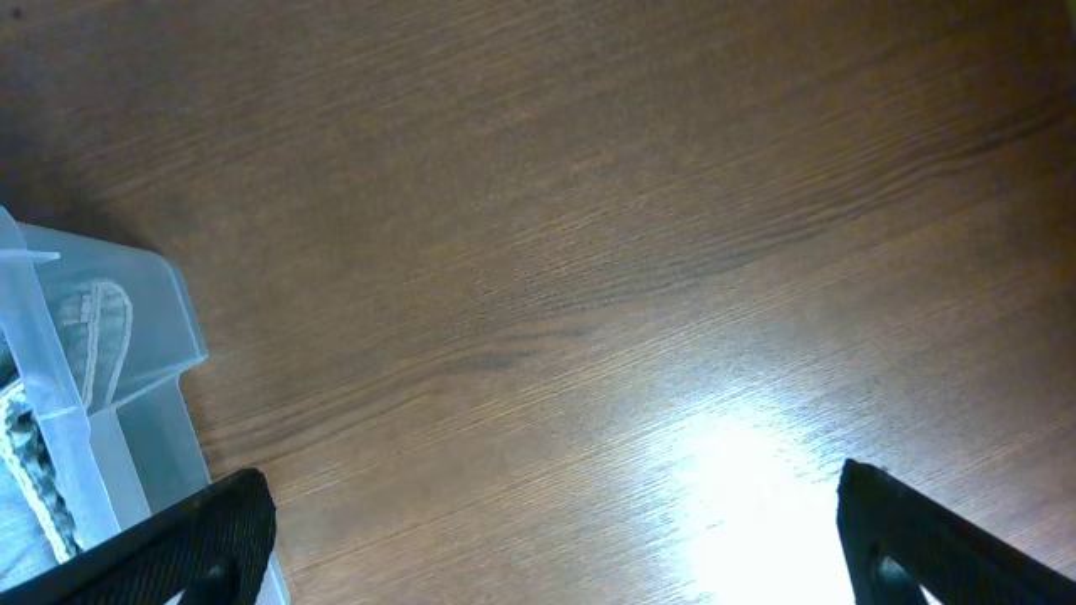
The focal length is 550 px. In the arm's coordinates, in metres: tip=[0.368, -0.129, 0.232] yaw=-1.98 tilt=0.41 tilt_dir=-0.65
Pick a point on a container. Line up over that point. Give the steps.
Container: pixel (125, 452)
Going straight down, the gripper lands at: (493, 344)
Error right in the image ≈ -0.146 m
Error up in the image ≈ -0.030 m
Image right, in the arm's axes = (cos(yaw), sin(yaw)) = (cos(-1.98), sin(-1.98)) = (-0.398, -0.917)
Image up, in the arm's axes = (-sin(yaw), cos(yaw)) = (0.917, -0.398)
Move = error right × image right + error up × image up = -0.146 × (-0.398, -0.917) + (-0.030) × (0.917, -0.398) = (0.031, 0.146) m
Goal = tip + move = (0.368, -0.129) + (0.031, 0.146) = (0.399, 0.017) m
Distance to move = √(0.031² + 0.146²) = 0.149 m
Already lined up (within 0.02 m)? 0.149 ≥ 0.02, so no
